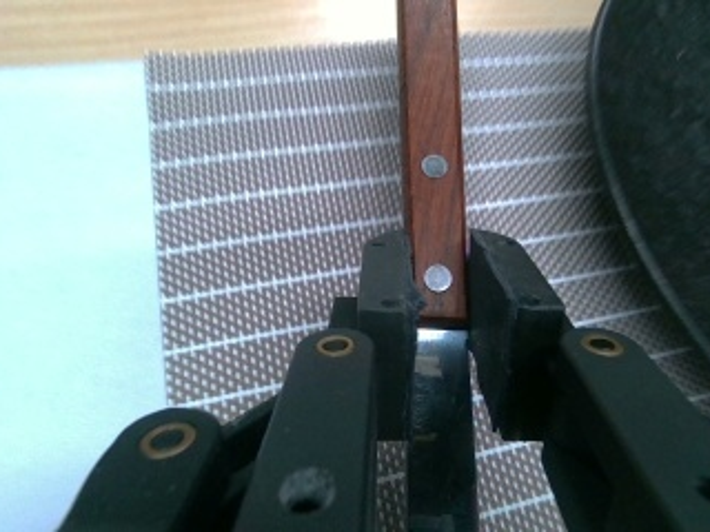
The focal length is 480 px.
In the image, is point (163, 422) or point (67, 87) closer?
point (163, 422)

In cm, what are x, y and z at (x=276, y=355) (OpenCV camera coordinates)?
(-1.9, 2.2, 11.7)

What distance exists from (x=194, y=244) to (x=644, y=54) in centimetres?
14.1

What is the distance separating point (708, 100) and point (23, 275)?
0.20 metres

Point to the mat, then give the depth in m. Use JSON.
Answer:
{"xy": [274, 200], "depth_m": 0.132}

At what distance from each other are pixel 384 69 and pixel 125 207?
0.09 meters

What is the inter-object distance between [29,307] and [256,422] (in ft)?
0.26

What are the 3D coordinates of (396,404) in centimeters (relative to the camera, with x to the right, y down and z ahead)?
(0.7, 2.3, 7.8)

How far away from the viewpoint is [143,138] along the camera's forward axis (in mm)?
136

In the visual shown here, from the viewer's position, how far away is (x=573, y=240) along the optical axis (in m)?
0.14

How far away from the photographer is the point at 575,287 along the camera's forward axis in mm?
130

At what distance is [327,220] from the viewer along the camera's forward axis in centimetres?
13.1

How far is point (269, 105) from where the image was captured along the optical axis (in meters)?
0.14

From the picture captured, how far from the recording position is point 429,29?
0.12 metres

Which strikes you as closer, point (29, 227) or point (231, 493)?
point (231, 493)

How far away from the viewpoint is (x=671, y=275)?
0.11 m

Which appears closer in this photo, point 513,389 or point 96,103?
point 513,389

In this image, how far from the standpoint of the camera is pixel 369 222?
132mm
